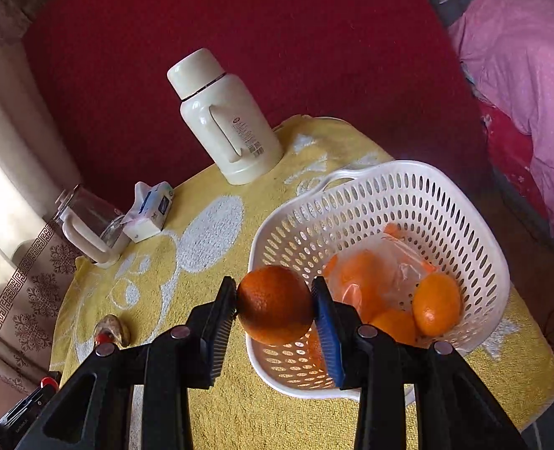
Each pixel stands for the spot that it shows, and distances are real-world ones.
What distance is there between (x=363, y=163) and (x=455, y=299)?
0.795 ft

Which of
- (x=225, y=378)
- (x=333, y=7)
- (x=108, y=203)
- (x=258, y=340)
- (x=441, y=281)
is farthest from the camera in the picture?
(x=333, y=7)

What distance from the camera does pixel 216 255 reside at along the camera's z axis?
0.346m

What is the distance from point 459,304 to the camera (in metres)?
0.134

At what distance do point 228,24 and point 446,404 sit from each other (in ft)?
3.423

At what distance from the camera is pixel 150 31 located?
2.297ft

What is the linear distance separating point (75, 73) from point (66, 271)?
0.877m

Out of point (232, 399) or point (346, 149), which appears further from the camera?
point (346, 149)

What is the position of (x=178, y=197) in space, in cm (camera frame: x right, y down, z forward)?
(-22.5, -6.3, 55.4)

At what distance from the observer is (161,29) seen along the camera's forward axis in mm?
701

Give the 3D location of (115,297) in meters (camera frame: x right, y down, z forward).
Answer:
(-0.304, 0.138, 0.401)

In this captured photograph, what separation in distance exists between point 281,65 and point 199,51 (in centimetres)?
56.5

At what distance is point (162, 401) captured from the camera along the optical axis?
4.8cm

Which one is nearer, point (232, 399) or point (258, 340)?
point (258, 340)

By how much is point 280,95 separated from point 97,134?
0.829 meters

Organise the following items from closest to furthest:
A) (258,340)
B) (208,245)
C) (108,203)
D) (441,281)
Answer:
(258,340) → (441,281) → (208,245) → (108,203)

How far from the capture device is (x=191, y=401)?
202mm

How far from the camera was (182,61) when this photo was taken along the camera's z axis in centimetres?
32.4

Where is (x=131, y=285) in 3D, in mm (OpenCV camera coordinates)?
(-258, 109, 395)

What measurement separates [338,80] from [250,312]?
918mm

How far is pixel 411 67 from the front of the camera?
28.91 inches

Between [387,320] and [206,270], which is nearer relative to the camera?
[387,320]

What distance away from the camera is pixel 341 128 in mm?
444
